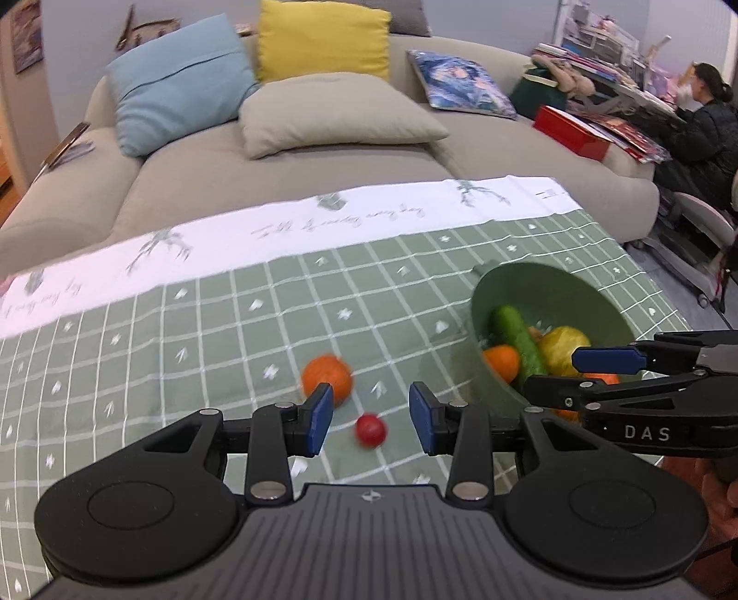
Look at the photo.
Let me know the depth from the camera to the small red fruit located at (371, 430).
27.7 cm.
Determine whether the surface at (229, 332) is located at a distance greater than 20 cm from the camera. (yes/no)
Yes.
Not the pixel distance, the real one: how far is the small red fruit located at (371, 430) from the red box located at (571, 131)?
112.3 cm.
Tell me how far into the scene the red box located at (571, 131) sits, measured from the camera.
88.1 cm.
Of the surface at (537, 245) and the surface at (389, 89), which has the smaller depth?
The surface at (537, 245).
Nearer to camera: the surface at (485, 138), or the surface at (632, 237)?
The surface at (485, 138).
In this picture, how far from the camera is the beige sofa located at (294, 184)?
59.1 cm.
